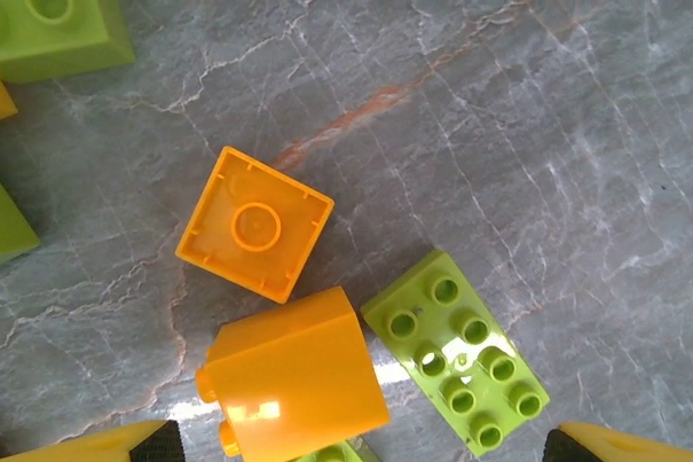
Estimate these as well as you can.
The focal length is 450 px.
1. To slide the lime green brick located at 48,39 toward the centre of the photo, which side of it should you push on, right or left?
Left.
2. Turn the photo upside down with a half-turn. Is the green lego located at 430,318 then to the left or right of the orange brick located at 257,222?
Left.
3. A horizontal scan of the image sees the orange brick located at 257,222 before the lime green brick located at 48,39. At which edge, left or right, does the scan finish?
Left.
